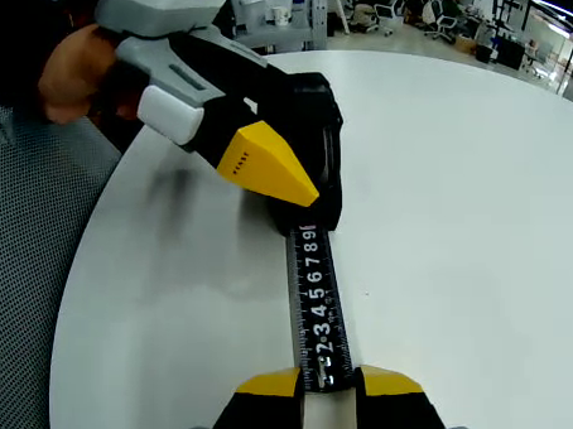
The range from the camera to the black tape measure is 5.0 inches.
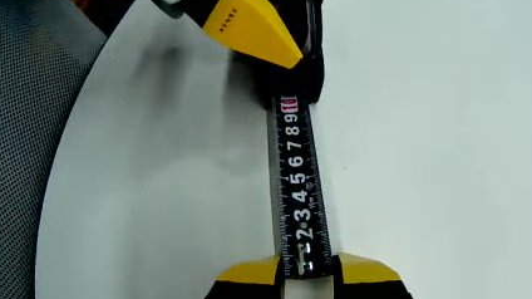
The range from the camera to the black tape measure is 5.0 inches.
